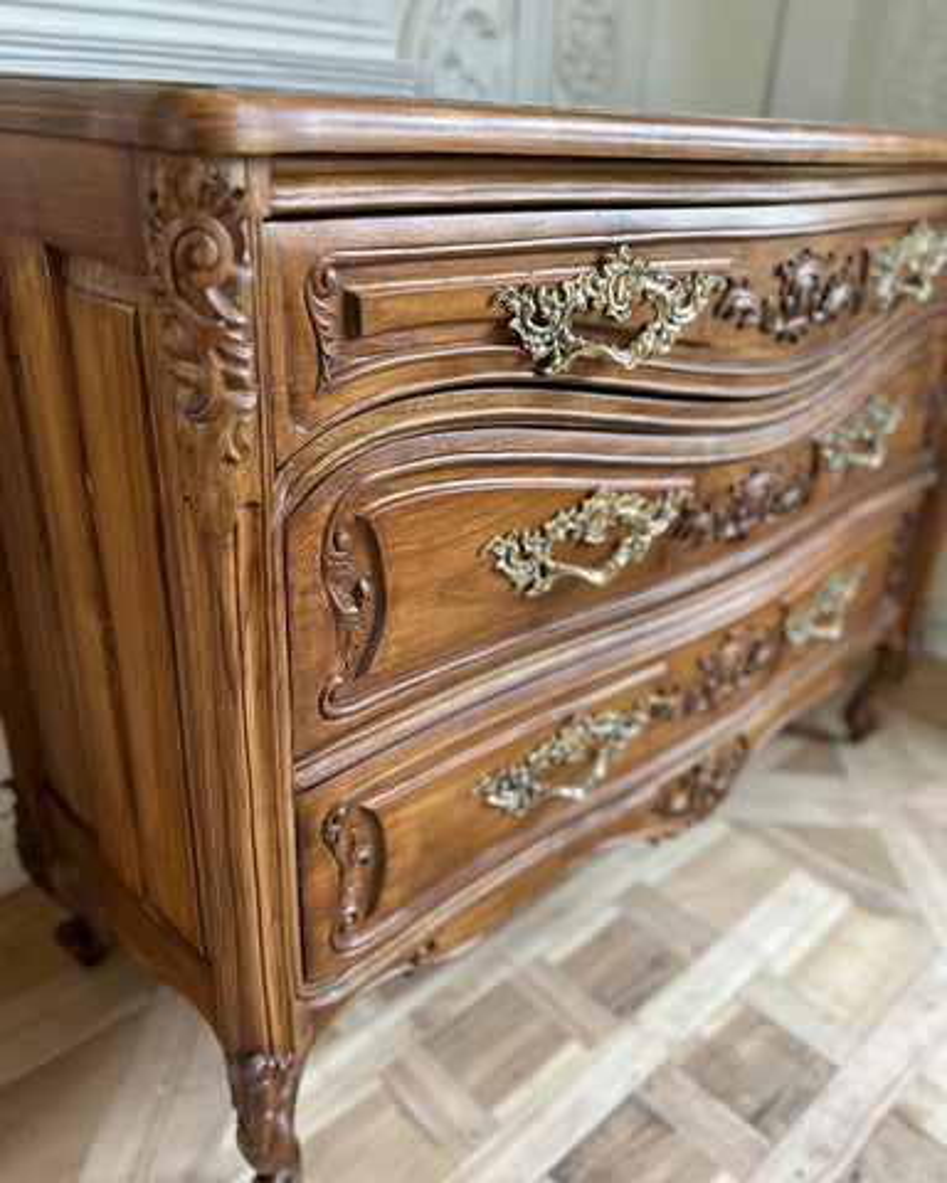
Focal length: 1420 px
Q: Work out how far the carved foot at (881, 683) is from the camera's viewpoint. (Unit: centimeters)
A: 213.2 cm
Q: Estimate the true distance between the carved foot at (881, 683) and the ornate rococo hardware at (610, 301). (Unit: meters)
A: 1.147 m
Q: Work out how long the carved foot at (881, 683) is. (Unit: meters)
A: 0.187 m
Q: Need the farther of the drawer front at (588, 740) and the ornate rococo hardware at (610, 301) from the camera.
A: the drawer front
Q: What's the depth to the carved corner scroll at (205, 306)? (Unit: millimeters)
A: 959 mm
